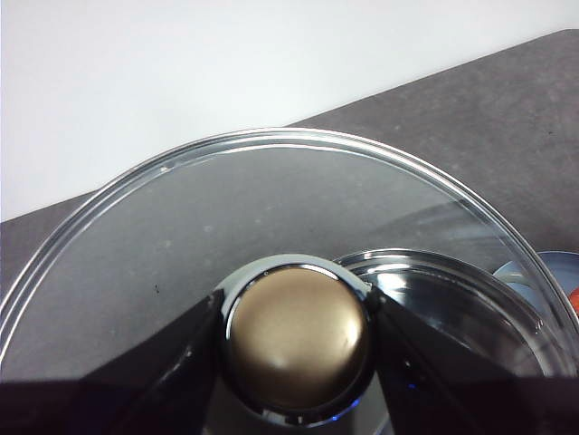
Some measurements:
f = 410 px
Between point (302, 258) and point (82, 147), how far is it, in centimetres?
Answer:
Approximately 68 centimetres
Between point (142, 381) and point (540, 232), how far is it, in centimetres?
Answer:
Approximately 60 centimetres
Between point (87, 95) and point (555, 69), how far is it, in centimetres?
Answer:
Approximately 89 centimetres
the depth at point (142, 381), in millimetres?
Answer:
Approximately 78 millimetres
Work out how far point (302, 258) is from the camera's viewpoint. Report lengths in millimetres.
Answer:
Approximately 118 millimetres
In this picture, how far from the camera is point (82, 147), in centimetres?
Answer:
Approximately 68 centimetres
